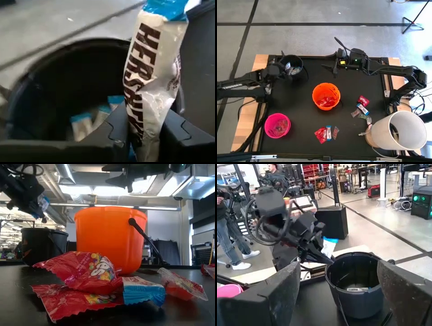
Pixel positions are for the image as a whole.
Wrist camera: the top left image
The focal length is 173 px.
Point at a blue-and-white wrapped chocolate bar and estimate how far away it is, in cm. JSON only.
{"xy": [154, 76], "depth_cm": 6.7}
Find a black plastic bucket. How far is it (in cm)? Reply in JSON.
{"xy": [60, 95], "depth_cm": 23.4}
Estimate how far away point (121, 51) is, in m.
0.21
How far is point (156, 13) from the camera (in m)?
0.06
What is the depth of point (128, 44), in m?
0.21
